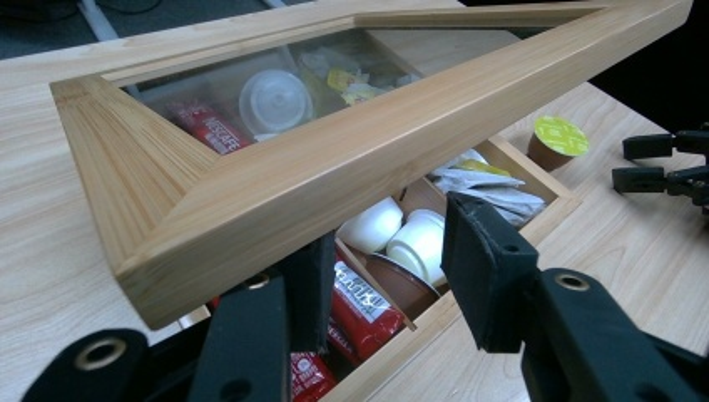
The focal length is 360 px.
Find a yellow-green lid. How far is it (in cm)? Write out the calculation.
Pixel: (559, 134)
Opposite edges: (536, 121), (586, 151)
Span in pixels = √((586 − 536)² + (151 − 121)²) = 58 px
Actual span ≈ 5.1 cm
Depth = focal length × actual span ÷ span in pixels = 360 × 5.1 ÷ 58 = 31.7 cm
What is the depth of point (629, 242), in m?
0.317
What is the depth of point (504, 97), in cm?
9.8
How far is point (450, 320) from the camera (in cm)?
16.7
